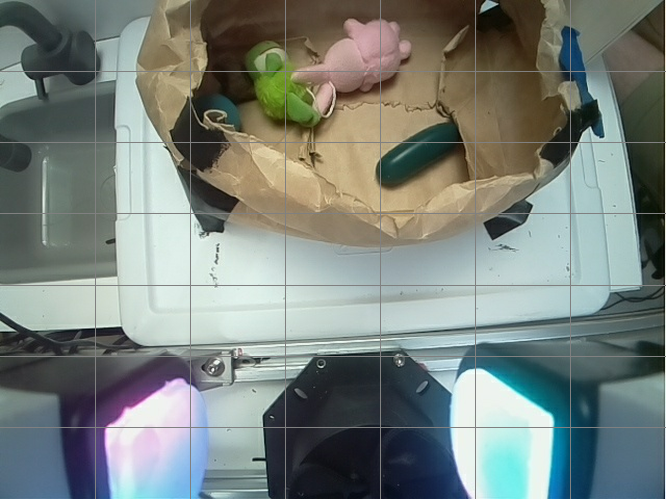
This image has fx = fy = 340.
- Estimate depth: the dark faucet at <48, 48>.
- about 0.268m
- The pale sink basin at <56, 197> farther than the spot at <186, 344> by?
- about 0.047m
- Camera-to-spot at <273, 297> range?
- about 0.276m
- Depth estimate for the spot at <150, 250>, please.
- about 0.283m
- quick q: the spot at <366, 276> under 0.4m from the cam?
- yes
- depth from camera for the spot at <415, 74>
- about 0.282m
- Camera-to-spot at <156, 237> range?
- about 0.283m
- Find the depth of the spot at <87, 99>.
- about 0.311m
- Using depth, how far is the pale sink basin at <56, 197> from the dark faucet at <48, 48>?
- about 0.136m
